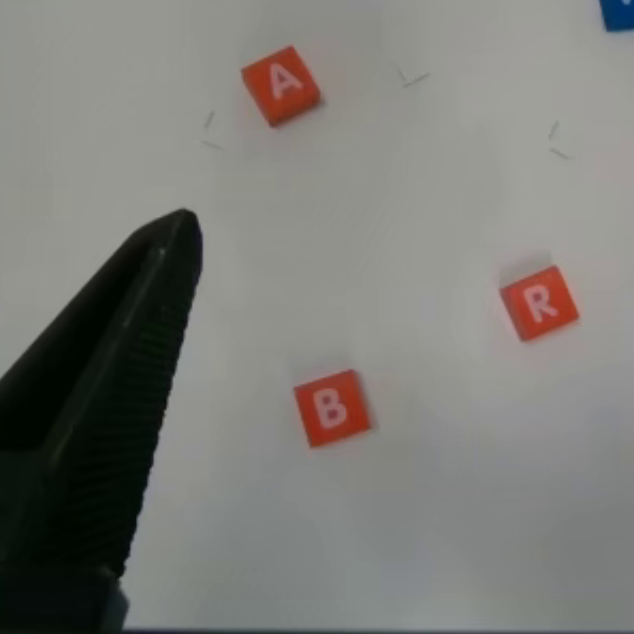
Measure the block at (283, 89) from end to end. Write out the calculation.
Physical size ≈ 3.2 cm
Edges: (267, 58), (297, 115)
Apparent size = sqrt((297 - 267)^2 + (115 - 58)^2) = 64 px
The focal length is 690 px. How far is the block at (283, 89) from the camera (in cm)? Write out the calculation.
Depth = focal length * physical size / apparent size = 690 * 3.2 / 64 = 34.5 cm
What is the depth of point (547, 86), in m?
0.385
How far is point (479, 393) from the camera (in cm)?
34.8
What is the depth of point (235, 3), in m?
0.368
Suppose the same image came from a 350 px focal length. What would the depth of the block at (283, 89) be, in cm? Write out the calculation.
Depth = focal length * physical size / apparent size = 350 * 3.2 / 64 = 17.5 cm
